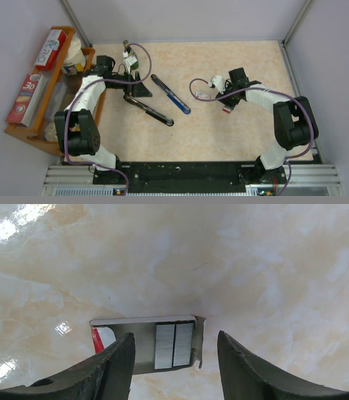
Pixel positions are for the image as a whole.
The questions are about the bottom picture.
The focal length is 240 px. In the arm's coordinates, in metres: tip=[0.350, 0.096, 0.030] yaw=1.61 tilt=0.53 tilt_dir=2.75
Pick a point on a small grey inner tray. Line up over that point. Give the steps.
Small grey inner tray: pixel (143, 341)
Spot straight below the gripper: (172, 328)
Gap right in the picture ≈ -0.019 m
Gap up in the picture ≈ -0.009 m
Picture right, in the arm's axes = (cos(yaw), sin(yaw)) = (cos(1.61), sin(1.61)) = (-0.039, 0.999)
Picture up, in the arm's axes = (-sin(yaw), cos(yaw)) = (-0.999, -0.039)
Move = gap right × picture right + gap up × picture up = -0.019 × (-0.039, 0.999) + (-0.009) × (-0.999, -0.039) = (0.010, -0.019) m
New position = tip + move = (0.350, 0.096) + (0.010, -0.019) = (0.360, 0.077) m
Distance to move = √(0.010² + (-0.019)²) = 0.021 m
Already lined up (within 0.02 m)? 0.021 ≥ 0.02, so no
